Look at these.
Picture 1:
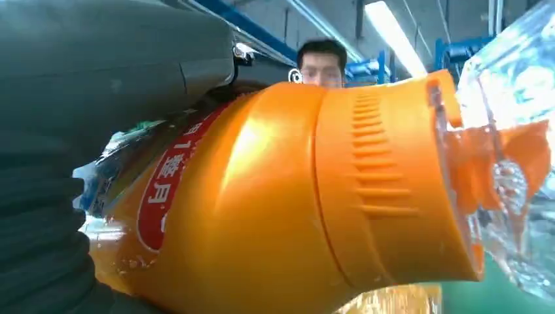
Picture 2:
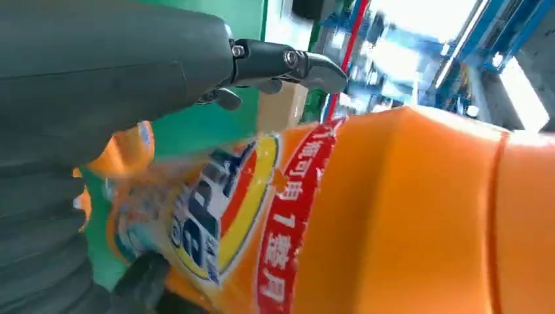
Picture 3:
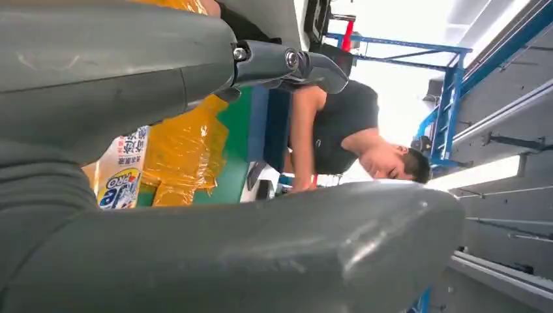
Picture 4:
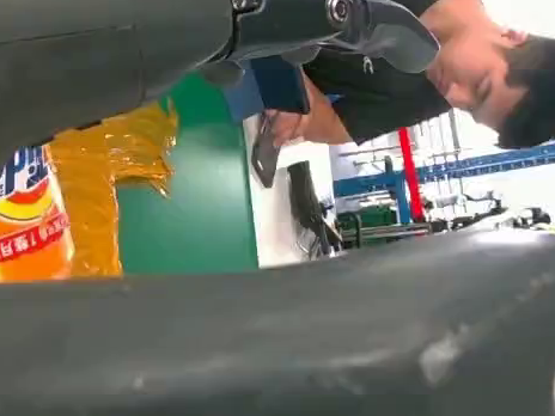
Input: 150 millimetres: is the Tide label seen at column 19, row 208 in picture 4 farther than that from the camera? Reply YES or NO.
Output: YES
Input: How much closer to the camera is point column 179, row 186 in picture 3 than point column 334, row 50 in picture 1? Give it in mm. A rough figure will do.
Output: 239 millimetres
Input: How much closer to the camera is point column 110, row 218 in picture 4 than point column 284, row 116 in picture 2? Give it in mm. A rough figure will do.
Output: 491 millimetres
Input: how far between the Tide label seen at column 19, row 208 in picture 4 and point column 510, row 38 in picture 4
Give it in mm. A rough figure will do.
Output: 766 millimetres
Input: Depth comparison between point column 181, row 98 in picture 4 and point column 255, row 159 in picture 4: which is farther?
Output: Point column 255, row 159 in picture 4
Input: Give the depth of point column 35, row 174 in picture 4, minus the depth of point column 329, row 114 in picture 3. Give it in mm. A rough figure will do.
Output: -741 millimetres
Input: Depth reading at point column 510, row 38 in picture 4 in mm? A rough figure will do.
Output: 784 millimetres
